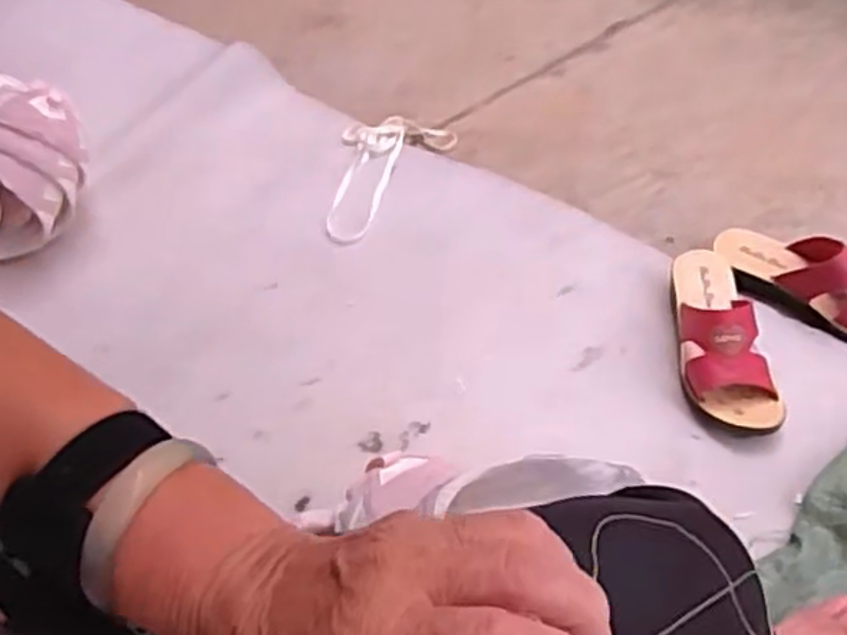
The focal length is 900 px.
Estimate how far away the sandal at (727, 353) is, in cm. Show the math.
Opposite edges: (688, 250), (744, 435)
True size ~ 20.4 cm
Size in pixels = sqrt((744 - 688)**2 + (435 - 250)**2) = 193 px
Depth = focal length * true size / size in pixels = 900 * 20.4 / 193 = 95.1 cm
